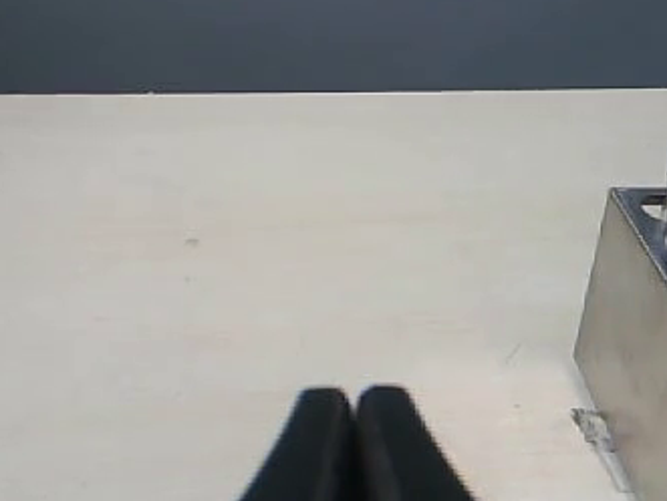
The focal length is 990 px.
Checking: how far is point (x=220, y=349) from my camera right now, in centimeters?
It's about 46.4 centimeters away.
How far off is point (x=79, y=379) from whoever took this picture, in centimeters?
Close to 44.1 centimeters.
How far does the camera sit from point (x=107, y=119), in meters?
Roughly 0.669 meters.
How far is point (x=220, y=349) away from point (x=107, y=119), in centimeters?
I get 26.5 centimeters.
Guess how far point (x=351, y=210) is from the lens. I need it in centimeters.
58.4 centimeters.
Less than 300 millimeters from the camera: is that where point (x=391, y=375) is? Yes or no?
No.
